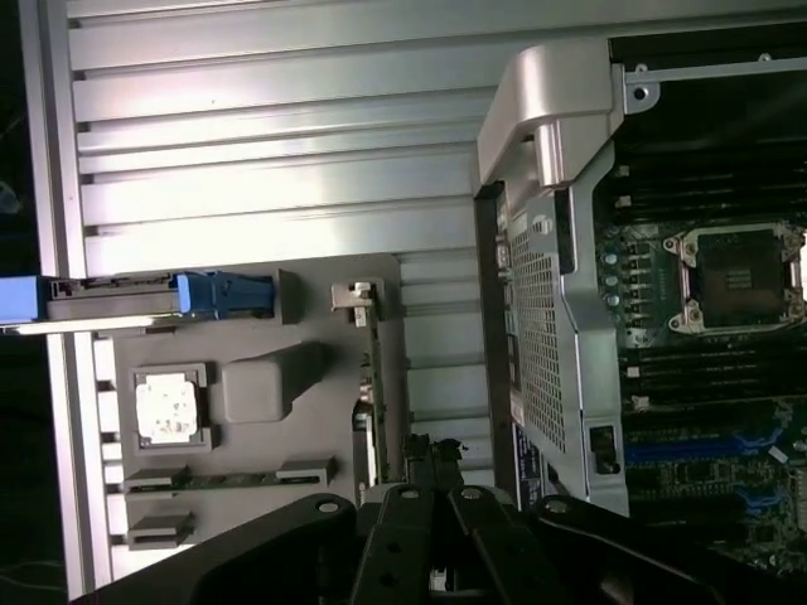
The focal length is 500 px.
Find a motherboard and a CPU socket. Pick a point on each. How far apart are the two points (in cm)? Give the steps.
Motherboard: at (701, 230), depth ≈ 34.7 cm
CPU socket: at (740, 270), depth ≈ 34.6 cm
Offset in the image plane ≈ 3.9 cm
Depth offset = 34.7 - 34.6 = 0.1 cm
Distance = √(offset in the image plane² + depth offset²) = √(3.9² + 0.1²) = 3.9 cm
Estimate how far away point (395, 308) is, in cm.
36.9
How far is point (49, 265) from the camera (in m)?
0.378
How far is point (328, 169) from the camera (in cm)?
37.3
